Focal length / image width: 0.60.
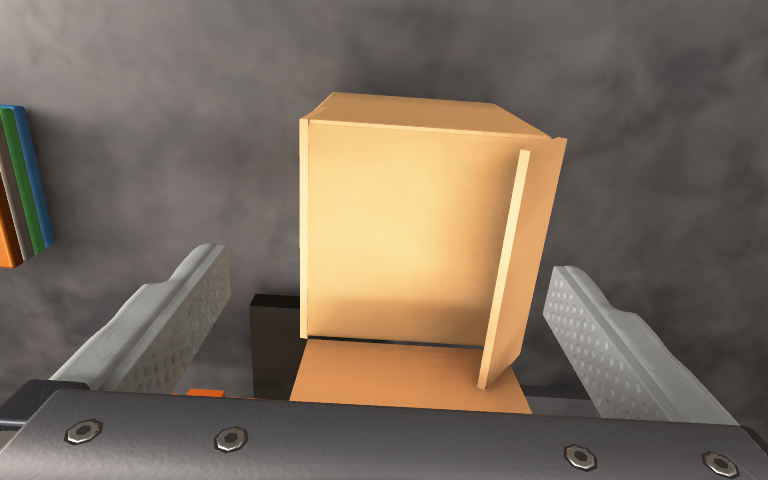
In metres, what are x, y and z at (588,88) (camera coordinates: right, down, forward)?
(0.145, -0.108, 0.332)

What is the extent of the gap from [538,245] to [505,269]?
3.6 centimetres

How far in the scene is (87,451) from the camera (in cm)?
6.3

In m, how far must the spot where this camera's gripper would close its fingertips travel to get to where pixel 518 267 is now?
0.077

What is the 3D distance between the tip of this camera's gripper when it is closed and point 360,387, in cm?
8.2

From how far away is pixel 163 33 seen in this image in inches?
12.60

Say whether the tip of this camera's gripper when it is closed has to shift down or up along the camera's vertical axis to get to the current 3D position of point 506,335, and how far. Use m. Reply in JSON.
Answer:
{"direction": "down", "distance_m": 0.033}

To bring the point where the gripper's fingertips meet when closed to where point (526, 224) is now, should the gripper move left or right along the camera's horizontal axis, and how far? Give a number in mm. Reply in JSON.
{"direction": "right", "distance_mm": 60}

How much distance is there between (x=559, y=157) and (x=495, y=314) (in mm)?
77

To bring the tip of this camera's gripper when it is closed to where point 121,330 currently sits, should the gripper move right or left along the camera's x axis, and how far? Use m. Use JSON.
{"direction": "left", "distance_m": 0.063}

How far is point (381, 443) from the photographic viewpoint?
0.068 meters

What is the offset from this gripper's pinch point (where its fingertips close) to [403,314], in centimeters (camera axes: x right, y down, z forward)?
(0.9, 2.6, 9.2)

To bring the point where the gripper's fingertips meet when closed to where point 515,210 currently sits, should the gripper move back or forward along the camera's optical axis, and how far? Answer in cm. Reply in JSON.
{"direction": "forward", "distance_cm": 2.8}

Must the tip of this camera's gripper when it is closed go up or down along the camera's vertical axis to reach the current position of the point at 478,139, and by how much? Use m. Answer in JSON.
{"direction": "up", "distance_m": 0.061}

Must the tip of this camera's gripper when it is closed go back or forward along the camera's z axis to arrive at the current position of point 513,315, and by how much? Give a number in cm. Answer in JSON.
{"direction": "forward", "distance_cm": 6.5}

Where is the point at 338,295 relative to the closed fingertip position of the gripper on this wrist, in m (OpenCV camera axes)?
(-0.026, 0.016, 0.087)

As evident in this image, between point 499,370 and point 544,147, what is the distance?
114 mm

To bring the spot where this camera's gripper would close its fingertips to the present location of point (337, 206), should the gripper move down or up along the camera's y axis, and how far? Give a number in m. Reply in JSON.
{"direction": "up", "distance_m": 0.031}

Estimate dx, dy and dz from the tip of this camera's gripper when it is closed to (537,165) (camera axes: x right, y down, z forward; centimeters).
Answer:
(6.1, -4.5, 2.9)

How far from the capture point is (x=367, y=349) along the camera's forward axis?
25.4 centimetres
